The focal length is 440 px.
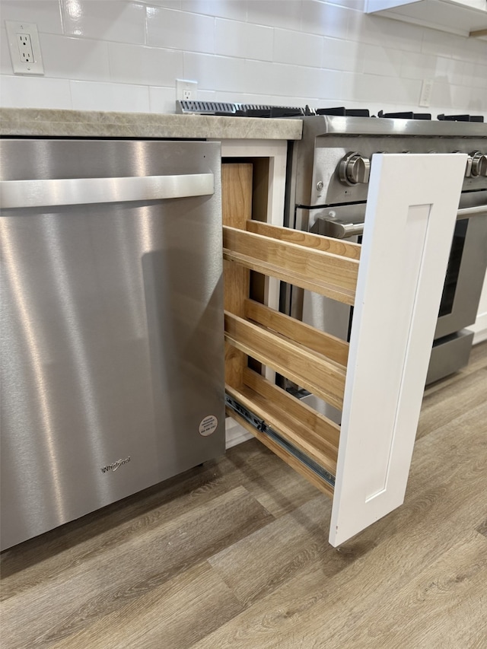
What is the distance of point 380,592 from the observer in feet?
2.92

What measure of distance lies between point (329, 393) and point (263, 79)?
1279 mm

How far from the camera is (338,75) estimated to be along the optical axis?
5.81 feet

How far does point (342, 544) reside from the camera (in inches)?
39.5

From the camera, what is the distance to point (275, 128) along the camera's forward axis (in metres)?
0.96

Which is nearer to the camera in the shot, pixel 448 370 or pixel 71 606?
pixel 71 606

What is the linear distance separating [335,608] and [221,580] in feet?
0.77

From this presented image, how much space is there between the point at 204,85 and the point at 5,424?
122 cm

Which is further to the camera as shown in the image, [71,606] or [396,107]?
[396,107]

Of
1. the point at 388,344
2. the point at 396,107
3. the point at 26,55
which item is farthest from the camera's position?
the point at 396,107

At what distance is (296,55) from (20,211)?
1.36 metres

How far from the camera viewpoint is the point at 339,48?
1732mm

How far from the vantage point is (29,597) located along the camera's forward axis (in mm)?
880

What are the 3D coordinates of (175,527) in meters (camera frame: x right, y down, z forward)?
(-0.16, 0.49, 1.04)

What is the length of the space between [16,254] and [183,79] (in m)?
0.99

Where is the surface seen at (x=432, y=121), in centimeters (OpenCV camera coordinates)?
(53, -57, 122)

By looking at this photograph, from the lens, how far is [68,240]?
756 millimetres

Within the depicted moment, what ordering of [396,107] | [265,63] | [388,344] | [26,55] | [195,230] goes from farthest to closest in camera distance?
[396,107], [265,63], [26,55], [195,230], [388,344]

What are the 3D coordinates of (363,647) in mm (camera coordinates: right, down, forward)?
(217, 585, 789)

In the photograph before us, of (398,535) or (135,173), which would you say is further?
(398,535)

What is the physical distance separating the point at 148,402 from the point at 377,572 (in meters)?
0.62

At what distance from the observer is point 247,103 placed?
157cm

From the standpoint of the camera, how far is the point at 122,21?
1268 mm
